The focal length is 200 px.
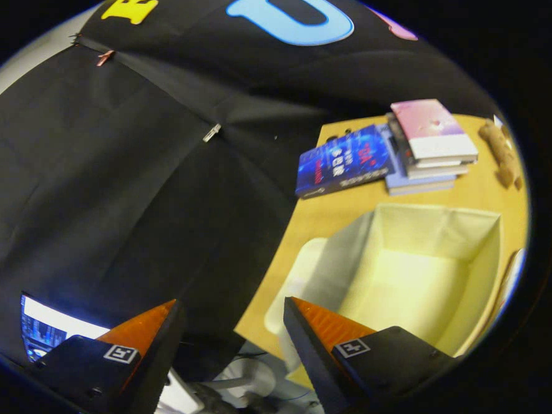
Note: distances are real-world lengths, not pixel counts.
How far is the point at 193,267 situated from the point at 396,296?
27.11 inches

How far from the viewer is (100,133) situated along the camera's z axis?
466mm

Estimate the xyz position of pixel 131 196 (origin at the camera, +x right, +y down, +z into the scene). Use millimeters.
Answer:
(-475, -49, 558)

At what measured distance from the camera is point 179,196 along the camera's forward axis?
27.12 inches

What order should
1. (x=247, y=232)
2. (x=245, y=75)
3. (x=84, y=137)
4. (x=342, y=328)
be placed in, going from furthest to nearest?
1. (x=247, y=232)
2. (x=245, y=75)
3. (x=84, y=137)
4. (x=342, y=328)

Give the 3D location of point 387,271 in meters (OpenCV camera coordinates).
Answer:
(0.219, 0.132, 0.333)

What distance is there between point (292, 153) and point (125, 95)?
80.8 cm

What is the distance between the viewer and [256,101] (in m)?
0.741

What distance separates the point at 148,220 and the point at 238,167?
0.461m

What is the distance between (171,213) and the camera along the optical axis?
26.04 inches

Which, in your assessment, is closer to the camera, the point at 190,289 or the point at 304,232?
the point at 304,232

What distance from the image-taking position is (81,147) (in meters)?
0.418

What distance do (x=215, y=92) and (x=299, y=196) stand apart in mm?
592

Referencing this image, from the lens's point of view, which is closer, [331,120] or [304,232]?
[304,232]

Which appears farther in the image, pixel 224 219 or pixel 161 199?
pixel 224 219

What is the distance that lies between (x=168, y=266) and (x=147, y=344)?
68.4 centimetres

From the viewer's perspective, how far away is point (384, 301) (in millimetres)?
301

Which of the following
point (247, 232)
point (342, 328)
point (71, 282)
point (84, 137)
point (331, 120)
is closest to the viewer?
point (342, 328)

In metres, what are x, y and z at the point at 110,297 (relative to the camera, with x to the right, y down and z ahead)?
(-0.551, 0.357, 0.459)

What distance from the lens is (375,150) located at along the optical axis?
1.474ft

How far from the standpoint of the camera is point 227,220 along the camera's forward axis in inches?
32.60

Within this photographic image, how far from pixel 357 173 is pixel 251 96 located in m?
0.566

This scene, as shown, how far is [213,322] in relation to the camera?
2.410ft
